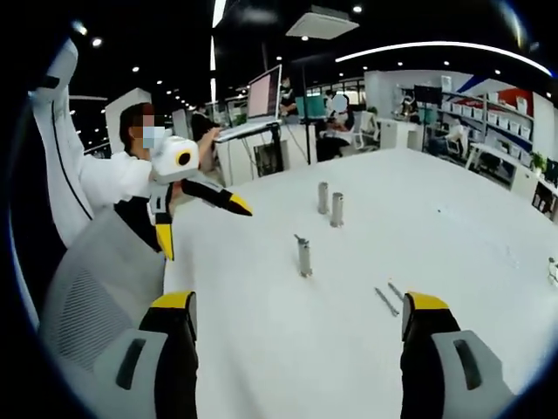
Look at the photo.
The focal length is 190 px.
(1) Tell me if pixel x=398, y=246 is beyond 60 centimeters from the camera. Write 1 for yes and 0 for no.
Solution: 0
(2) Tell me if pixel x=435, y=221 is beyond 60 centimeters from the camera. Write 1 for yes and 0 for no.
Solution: 0
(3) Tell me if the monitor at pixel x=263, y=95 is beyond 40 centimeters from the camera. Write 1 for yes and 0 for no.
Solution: 1
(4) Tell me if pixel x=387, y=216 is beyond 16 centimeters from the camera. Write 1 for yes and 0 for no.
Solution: 1
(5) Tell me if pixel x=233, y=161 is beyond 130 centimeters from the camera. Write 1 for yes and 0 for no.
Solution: 1
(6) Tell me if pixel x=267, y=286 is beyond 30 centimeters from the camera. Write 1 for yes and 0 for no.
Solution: 0
